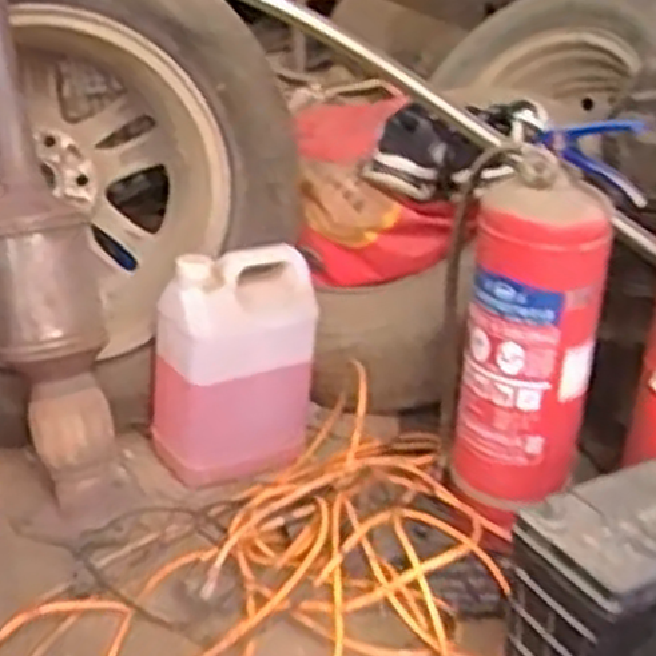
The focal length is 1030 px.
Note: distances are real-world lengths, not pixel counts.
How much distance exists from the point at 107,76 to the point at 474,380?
0.61m

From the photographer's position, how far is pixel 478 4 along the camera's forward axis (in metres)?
2.10

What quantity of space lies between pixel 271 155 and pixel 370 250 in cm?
17.6

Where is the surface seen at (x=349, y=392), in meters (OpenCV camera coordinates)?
(0.027, 0.081, 1.312)

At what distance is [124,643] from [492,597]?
1.199ft

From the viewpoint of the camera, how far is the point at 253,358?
44.50 inches

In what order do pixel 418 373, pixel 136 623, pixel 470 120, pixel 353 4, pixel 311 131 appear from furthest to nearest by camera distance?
pixel 353 4
pixel 311 131
pixel 418 373
pixel 470 120
pixel 136 623

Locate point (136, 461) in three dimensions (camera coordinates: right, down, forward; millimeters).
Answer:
(-226, 158, 1239)

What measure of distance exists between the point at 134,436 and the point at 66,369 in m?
0.21

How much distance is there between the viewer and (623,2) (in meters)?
1.53

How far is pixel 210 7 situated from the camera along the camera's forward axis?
3.886 ft

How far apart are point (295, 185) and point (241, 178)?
0.310 feet

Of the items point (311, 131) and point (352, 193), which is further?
point (311, 131)

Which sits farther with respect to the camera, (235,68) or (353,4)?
(353,4)

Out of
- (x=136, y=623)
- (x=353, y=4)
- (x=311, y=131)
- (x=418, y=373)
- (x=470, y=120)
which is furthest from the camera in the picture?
(x=353, y=4)

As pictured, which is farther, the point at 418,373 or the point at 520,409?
the point at 418,373

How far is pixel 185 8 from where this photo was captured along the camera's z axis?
116.1 cm

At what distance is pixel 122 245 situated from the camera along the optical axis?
1.37m

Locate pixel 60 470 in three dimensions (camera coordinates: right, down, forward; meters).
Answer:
(-0.278, 0.149, 1.091)

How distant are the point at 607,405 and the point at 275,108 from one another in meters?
0.54

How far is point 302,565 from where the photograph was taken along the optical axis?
1026mm

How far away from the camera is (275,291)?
118.6cm

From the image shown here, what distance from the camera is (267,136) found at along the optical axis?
123.4cm
